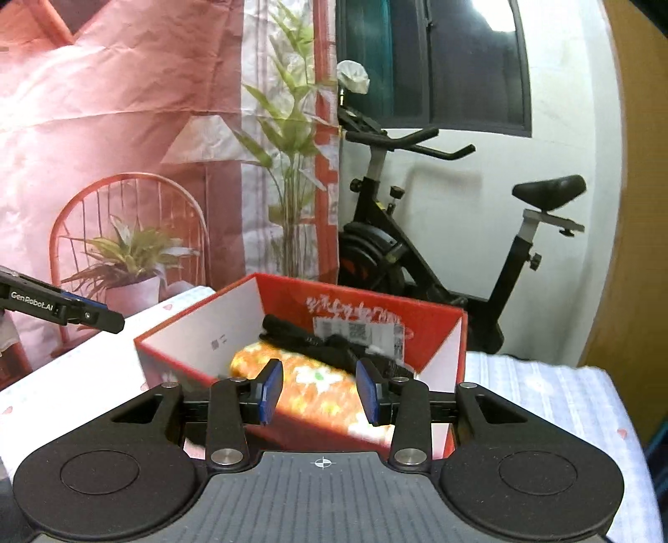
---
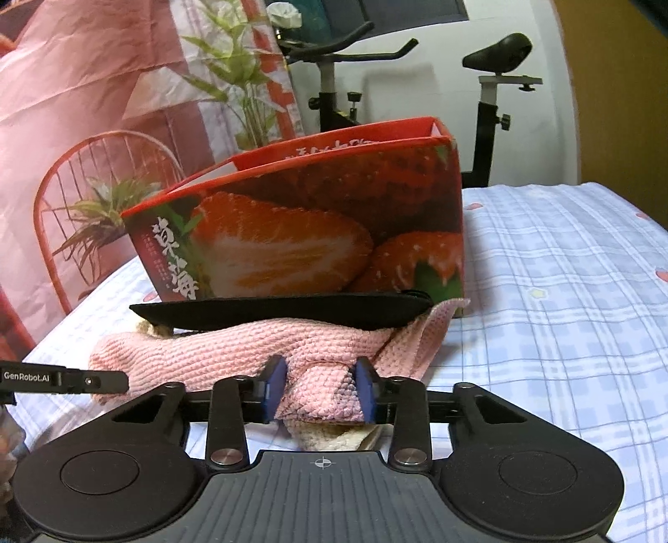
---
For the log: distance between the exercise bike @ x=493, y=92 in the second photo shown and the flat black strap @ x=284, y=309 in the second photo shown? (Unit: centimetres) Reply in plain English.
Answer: Straight-line distance, the exercise bike @ x=493, y=92 in the second photo shown to the flat black strap @ x=284, y=309 in the second photo shown: 96.5cm.
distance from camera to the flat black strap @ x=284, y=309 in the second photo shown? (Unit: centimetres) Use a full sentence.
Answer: From where the picture was taken, the flat black strap @ x=284, y=309 in the second photo shown is about 16.3cm away.
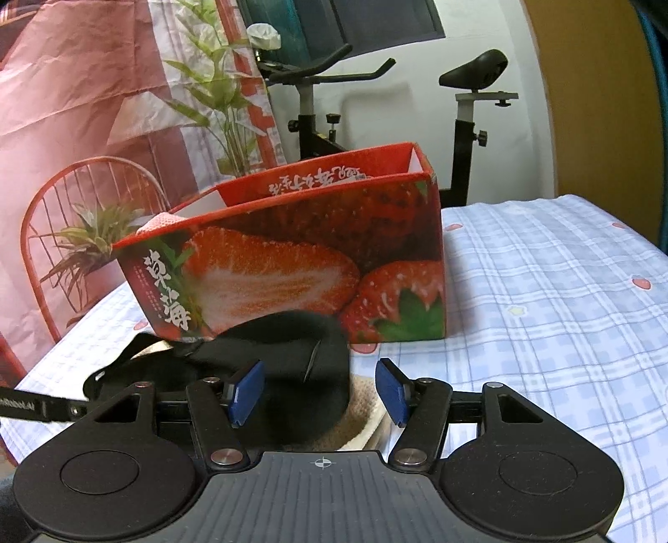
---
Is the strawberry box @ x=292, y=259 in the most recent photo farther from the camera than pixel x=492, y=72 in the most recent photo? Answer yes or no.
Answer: No
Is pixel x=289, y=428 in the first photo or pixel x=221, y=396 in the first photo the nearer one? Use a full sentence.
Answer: Of the two, pixel x=289, y=428 in the first photo and pixel x=221, y=396 in the first photo, the one nearest the camera is pixel x=221, y=396 in the first photo.
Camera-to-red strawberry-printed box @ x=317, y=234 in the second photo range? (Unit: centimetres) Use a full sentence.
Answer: The camera is separated from the red strawberry-printed box @ x=317, y=234 in the second photo by 21.0cm.
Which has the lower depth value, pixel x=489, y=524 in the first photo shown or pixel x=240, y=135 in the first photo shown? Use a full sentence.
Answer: Checking pixel x=489, y=524 in the first photo shown against pixel x=240, y=135 in the first photo shown, the one with less depth is pixel x=489, y=524 in the first photo shown.
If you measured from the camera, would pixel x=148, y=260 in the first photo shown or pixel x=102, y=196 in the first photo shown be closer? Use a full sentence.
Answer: Of the two, pixel x=148, y=260 in the first photo shown and pixel x=102, y=196 in the first photo shown, the one nearest the camera is pixel x=102, y=196 in the first photo shown.
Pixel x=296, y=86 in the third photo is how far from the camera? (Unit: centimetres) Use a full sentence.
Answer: The range from the camera to pixel x=296, y=86 in the third photo is 99.1cm.
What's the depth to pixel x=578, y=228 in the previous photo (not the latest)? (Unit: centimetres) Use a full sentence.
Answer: Pixel x=578, y=228 in the previous photo (not the latest) sits 26.3cm from the camera.
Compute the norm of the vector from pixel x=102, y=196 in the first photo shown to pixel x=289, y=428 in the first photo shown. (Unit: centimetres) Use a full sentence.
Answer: Taking depth into account, pixel x=102, y=196 in the first photo shown and pixel x=289, y=428 in the first photo shown are 62.7cm apart.
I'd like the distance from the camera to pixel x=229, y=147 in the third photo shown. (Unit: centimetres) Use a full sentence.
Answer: The distance from the camera to pixel x=229, y=147 in the third photo shown is 87.6cm.
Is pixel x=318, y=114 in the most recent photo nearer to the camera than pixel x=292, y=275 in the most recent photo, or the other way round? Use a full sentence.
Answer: Measured from the camera, the closer of pixel x=292, y=275 in the most recent photo and pixel x=318, y=114 in the most recent photo is pixel x=292, y=275 in the most recent photo.
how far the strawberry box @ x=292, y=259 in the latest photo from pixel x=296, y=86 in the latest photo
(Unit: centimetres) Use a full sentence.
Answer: Pixel x=296, y=86 in the latest photo lies at a distance from the strawberry box @ x=292, y=259 in the latest photo of about 107.6cm.
